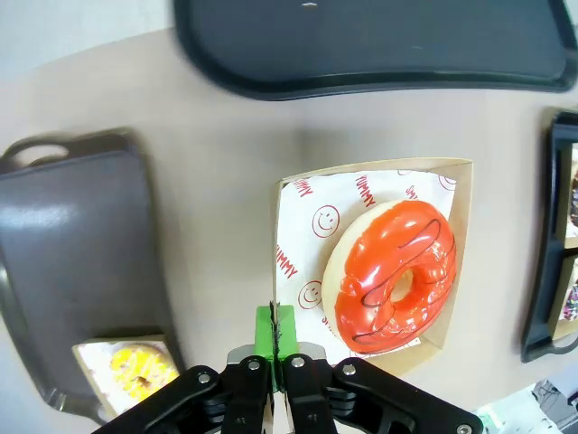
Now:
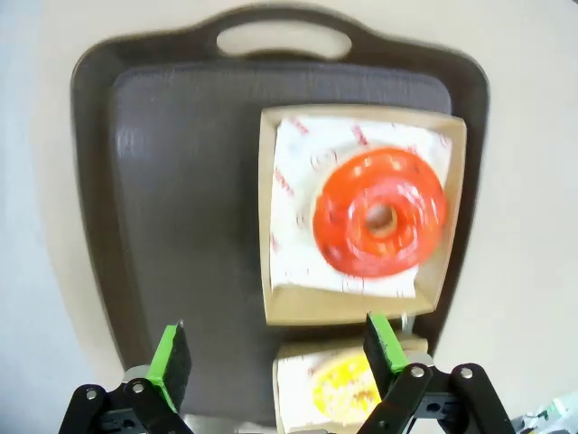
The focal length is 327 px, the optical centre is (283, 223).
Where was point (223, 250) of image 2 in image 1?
[43, 276]
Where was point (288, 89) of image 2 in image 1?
[50, 180]
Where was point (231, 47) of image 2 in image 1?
[24, 160]
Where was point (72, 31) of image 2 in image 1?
out of view
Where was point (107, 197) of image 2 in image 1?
out of view
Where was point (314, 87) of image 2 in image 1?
[61, 175]
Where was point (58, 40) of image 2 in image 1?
out of view
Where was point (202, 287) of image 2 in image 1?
[41, 299]
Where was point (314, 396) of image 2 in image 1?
[111, 378]
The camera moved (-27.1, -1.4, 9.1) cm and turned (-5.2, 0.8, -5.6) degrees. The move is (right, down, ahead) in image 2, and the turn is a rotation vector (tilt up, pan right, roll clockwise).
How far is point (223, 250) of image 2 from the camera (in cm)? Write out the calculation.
Same point in image 1: (43, 276)
Lens distortion: too large to triangulate
Estimated depth ≈ 24.9 cm
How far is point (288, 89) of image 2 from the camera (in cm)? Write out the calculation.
Same point in image 1: (50, 180)
Lens distortion: too large to triangulate
Estimated depth ≈ 21.0 cm
